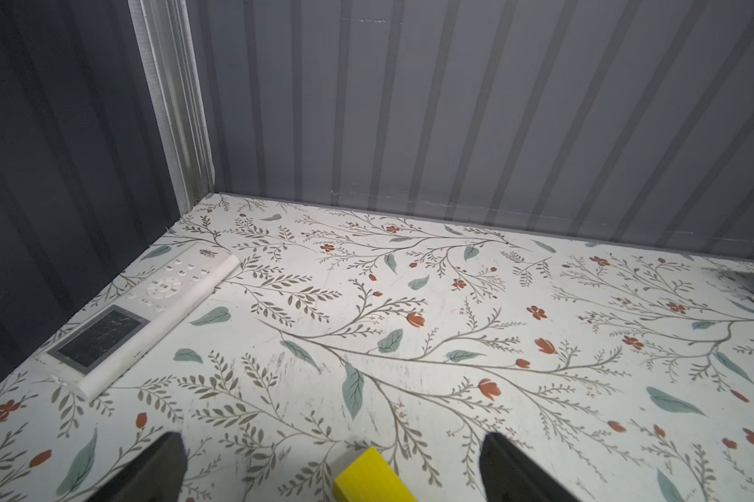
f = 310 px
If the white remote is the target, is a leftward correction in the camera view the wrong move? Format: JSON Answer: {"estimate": "no"}
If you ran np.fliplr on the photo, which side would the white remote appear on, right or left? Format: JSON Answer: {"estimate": "right"}
